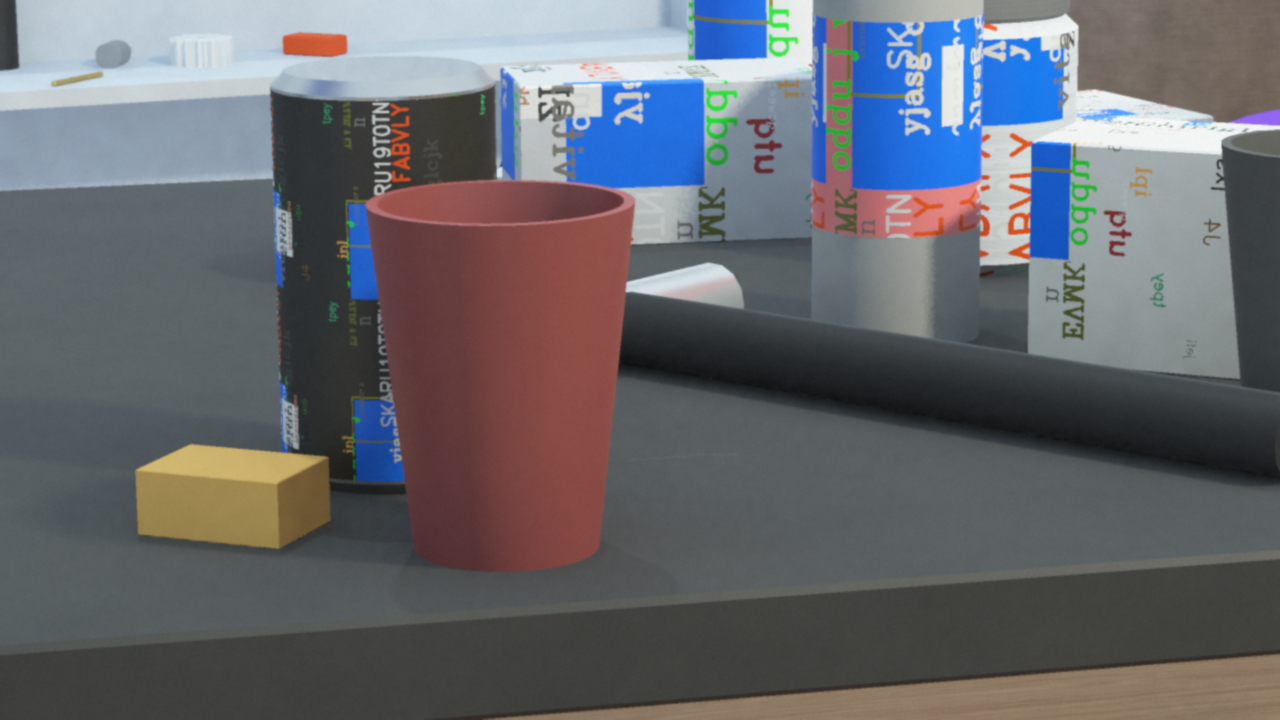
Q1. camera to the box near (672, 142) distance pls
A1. 135.0 cm

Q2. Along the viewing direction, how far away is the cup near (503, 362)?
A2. 87.0 cm

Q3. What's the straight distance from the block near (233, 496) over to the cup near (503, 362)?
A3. 9.6 cm

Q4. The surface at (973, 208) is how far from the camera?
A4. 116.1 cm

